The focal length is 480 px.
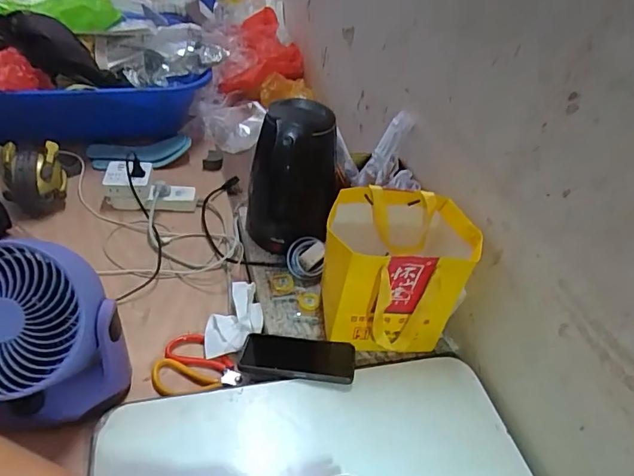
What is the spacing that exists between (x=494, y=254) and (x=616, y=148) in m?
0.233

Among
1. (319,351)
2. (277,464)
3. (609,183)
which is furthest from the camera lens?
(319,351)

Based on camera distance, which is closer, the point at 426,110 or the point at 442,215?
the point at 442,215

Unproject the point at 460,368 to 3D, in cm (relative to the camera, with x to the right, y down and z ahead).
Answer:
(21.3, 19.3, 70.4)

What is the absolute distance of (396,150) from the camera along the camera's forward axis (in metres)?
0.881

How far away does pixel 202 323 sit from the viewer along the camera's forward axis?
2.524ft

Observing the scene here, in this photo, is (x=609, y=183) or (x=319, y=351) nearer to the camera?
(x=609, y=183)

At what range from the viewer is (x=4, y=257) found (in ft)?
1.709

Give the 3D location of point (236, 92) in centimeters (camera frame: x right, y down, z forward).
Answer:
(-22.0, -39.6, 130.0)

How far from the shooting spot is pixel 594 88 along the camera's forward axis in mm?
504

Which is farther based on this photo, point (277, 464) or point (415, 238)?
point (415, 238)

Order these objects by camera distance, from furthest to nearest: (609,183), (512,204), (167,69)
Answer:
(167,69), (512,204), (609,183)

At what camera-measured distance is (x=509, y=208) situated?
0.647 meters

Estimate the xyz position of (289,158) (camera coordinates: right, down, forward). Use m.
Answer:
(-0.042, -0.121, 0.725)

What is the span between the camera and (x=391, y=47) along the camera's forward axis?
35.61 inches

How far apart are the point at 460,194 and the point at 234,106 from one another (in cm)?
76.2

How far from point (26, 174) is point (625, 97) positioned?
0.911 metres

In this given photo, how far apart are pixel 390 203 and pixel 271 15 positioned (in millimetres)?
1049

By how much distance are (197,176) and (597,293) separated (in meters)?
0.832

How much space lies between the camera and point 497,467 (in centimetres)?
60.4

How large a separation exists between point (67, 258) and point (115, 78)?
0.636 m

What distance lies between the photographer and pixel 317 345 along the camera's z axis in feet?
2.348

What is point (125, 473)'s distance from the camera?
532mm
